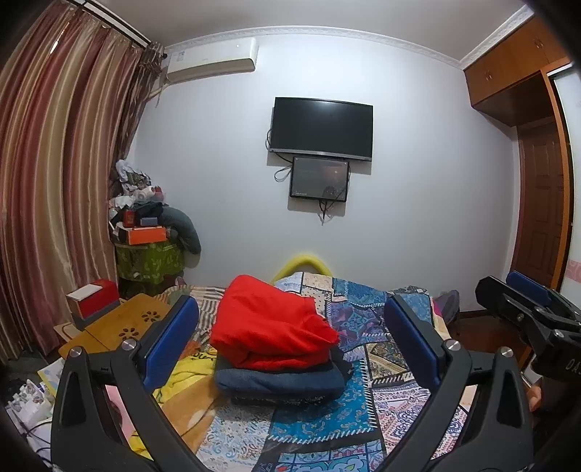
* **closer to viewer pixel <311, 136> vs pixel <321, 304>:** pixel <321, 304>
* **the red garment vs pixel <342, 116> farther:** pixel <342, 116>
* **the yellow blanket depth from viewpoint (cm):** 40.7
* **front-most of pixel <464, 184>, the folded dark blue garment:** folded dark blue garment
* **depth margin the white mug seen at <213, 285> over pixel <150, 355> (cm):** not found
